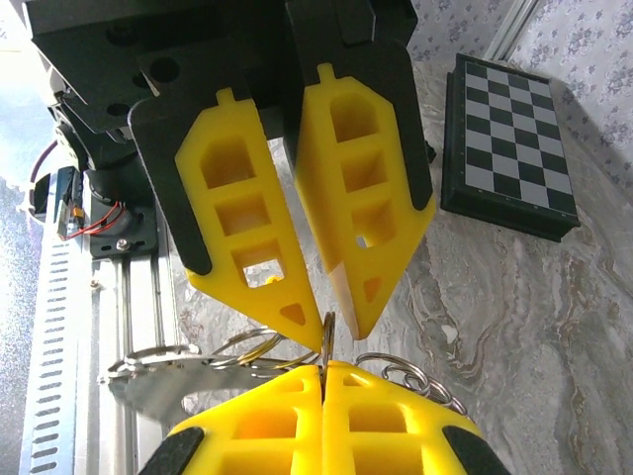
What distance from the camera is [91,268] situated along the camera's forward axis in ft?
1.363

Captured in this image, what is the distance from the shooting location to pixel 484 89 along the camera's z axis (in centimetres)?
66.2

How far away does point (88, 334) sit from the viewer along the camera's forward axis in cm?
37.8

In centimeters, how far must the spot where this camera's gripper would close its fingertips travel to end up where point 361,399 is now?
2.2

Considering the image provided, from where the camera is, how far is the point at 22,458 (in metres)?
0.317

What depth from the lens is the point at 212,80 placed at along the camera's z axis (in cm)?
8.5

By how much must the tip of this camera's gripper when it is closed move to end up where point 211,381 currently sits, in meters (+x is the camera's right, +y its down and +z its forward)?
(-0.104, 0.103, 0.278)

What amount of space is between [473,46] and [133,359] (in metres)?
0.879

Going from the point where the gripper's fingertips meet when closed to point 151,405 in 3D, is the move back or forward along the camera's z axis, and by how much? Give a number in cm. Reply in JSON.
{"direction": "forward", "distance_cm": 25.8}

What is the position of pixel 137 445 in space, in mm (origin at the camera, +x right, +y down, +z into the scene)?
(-156, 181, 332)

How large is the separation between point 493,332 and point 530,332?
0.165 feet

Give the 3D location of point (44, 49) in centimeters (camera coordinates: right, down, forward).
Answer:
(-5.7, -3.9, 8.0)

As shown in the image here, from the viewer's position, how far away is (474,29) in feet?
2.634

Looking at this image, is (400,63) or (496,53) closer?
(400,63)

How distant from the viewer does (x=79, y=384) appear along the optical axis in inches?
13.89

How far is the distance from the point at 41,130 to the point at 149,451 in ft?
1.428

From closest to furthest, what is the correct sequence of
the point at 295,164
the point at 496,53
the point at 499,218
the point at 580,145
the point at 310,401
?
the point at 310,401 < the point at 295,164 < the point at 499,218 < the point at 580,145 < the point at 496,53

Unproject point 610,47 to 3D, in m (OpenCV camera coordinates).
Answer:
(0.499, -0.325, 0.652)

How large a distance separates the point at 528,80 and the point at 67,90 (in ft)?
2.384

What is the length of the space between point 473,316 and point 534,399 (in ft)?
0.343

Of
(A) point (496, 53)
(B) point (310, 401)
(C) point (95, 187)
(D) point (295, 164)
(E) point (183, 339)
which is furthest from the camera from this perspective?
(A) point (496, 53)

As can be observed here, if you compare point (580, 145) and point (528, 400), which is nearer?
point (528, 400)

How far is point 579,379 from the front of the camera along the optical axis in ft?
1.420

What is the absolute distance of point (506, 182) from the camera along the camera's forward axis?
21.14 inches

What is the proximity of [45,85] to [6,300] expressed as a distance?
0.215m

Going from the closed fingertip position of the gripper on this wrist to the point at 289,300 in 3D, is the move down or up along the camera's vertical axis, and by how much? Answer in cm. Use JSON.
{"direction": "up", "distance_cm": 2.1}

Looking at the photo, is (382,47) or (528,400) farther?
(528,400)
